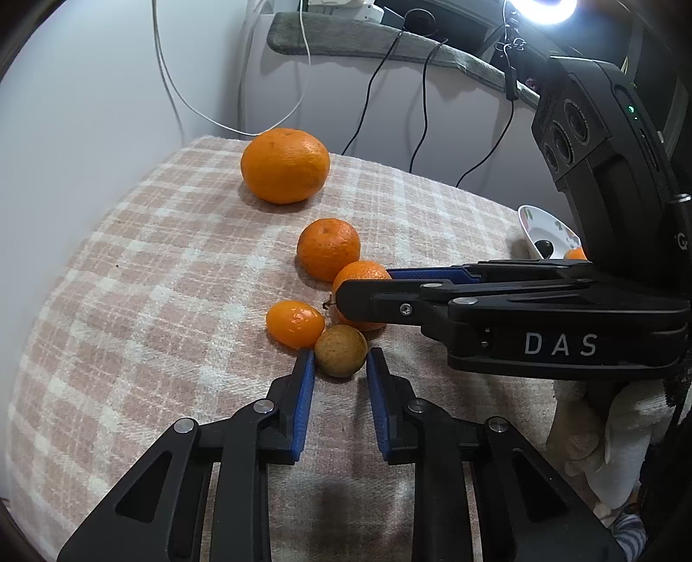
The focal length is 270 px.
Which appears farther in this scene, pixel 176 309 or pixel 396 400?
pixel 176 309

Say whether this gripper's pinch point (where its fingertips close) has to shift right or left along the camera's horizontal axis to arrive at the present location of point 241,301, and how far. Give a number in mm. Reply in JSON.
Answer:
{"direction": "left", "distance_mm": 56}

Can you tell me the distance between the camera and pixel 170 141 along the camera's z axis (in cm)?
23.5

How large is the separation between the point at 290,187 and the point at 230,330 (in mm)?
114

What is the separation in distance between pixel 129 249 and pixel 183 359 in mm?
104

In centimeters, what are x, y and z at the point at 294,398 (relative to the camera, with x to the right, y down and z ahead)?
(-1.6, 3.7, 8.3)

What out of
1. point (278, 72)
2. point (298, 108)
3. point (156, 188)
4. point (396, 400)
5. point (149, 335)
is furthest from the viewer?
point (298, 108)

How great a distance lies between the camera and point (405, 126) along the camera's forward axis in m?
0.405

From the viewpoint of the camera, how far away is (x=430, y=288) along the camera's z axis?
0.283 ft

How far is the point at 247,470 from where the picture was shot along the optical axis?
51mm

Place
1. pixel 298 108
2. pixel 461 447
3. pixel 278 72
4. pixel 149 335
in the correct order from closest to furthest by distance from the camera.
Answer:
pixel 461 447 → pixel 149 335 → pixel 278 72 → pixel 298 108

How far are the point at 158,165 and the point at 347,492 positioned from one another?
0.329 m

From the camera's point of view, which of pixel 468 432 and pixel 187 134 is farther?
pixel 187 134

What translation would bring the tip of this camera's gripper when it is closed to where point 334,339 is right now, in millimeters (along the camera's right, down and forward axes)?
(-3, -11, -10)

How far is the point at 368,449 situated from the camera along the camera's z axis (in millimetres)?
105

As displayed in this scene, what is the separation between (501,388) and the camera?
136mm

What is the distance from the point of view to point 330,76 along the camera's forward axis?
1.126 ft

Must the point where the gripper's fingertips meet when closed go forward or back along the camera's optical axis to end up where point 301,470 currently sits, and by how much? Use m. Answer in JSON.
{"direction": "back", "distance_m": 0.037}

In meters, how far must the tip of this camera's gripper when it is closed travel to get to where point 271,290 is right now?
0.055

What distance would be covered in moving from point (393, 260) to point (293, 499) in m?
0.162

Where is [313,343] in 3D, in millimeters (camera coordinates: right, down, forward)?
(-13, 27, 126)

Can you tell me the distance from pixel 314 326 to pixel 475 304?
0.080 m

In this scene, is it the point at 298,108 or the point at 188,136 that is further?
the point at 298,108

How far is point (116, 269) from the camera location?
0.134 meters

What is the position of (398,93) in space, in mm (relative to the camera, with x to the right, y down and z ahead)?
(98, -331, 359)

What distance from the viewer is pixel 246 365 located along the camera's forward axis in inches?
4.69

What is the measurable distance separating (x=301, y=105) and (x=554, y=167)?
43.0 centimetres
